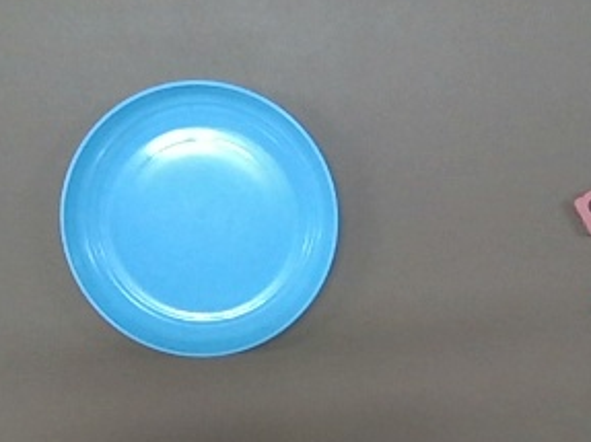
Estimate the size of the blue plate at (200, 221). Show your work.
Actual span ≈ 19.7 cm
Edge pixels: (60, 218), (338, 218)
Span in pixels = 338 − 60 = 278 px
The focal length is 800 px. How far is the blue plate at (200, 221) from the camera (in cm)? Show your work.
Depth = focal length × actual span / span in pixels = 800 × 19.7 / 278 = 56.7 cm
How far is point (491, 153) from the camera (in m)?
0.59
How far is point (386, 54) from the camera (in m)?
0.57
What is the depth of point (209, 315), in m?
0.60
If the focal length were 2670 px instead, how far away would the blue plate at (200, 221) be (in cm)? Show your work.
Depth = focal length × actual span / span in pixels = 2670 × 19.7 / 278 = 189.2 cm
